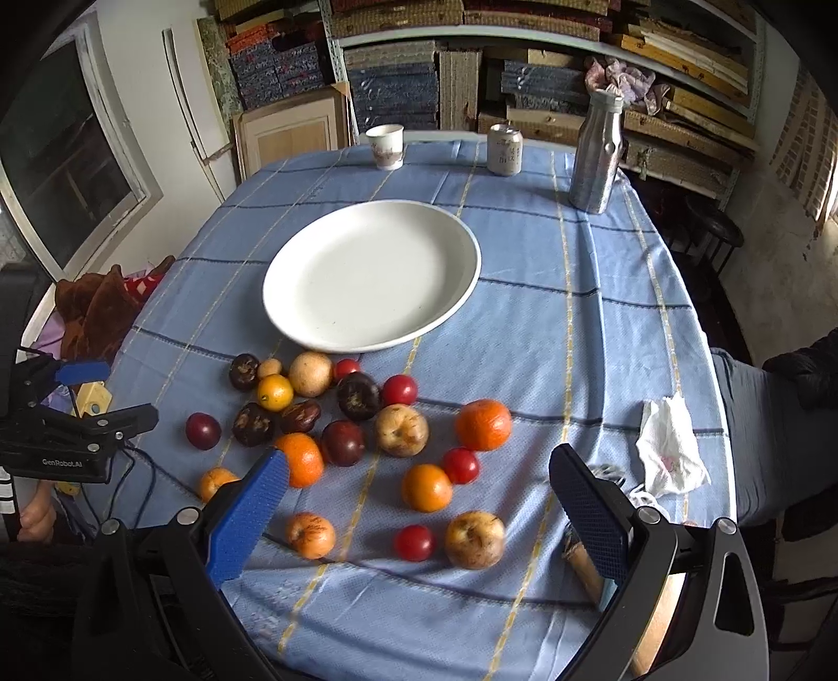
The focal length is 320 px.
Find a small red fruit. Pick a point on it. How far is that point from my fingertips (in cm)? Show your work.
Where the fingertips would meet: at (424, 445), depth ≈ 12.9 cm
Small red fruit: at (461, 464), depth ≈ 23.5 cm
Ahead = object depth - fingertip depth = 23.5 - 12.9 = 10.6 cm
Right of the fingertips ≈ 2.9 cm
Down from the fingertips ≈ 4.5 cm
Distance = sqrt(ahead^2 + right^2 + down^2) = sqrt(10.6^2 + 2.9^2 + 4.5^2) = 11.9 cm
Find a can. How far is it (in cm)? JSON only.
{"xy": [504, 143], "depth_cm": 45.5}
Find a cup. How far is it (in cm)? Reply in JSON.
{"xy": [385, 138], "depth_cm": 49.8}
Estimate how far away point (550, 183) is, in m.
0.50
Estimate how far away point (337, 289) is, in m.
0.37
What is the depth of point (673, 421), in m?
0.23
